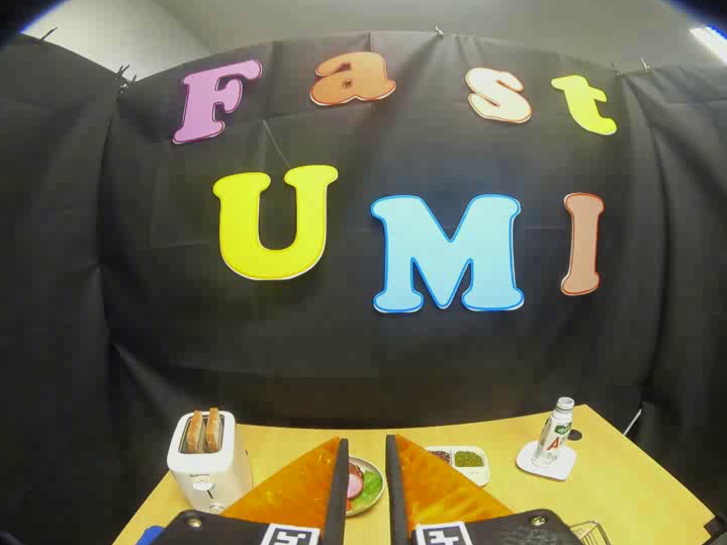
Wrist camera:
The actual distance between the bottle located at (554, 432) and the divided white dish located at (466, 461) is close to 209 millimetres.
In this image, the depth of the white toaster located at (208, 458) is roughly 365 millimetres.
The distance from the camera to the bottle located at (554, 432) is 505 millimetres.
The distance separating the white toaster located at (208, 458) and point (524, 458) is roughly 661 millimetres.
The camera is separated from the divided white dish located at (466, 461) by 571 millimetres.
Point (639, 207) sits 672 millimetres from the camera.
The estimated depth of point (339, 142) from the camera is 663 millimetres.
